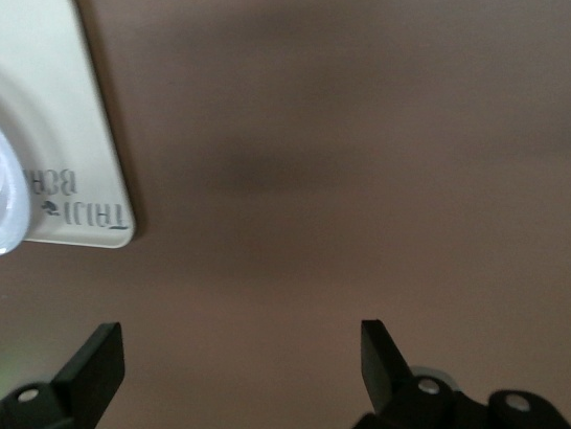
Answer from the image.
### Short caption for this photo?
Robot gripper above a brown surface

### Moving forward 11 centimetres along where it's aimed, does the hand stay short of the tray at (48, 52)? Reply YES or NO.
YES.

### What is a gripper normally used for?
Grasping and holding things

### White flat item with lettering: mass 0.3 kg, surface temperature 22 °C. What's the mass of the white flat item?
0.3 kg

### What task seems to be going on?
The gripper is held open over a mostly bare surface, but the exact task isn't clear.

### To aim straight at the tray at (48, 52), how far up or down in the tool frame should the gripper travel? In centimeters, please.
Up 15 centimetres.

